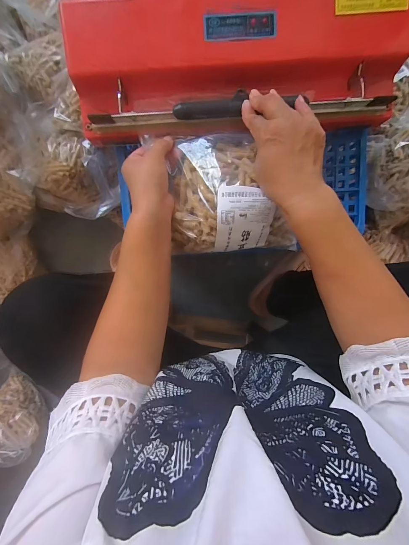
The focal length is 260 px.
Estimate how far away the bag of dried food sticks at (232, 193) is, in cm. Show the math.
Edge pixels: (172, 240), (296, 240)
Real span ≈ 16.5 cm
Span in the image = 296 − 172 = 124 px
Distance = focal length × real span ÷ span in the image = 260 × 16.5 ÷ 124 = 34.6 cm
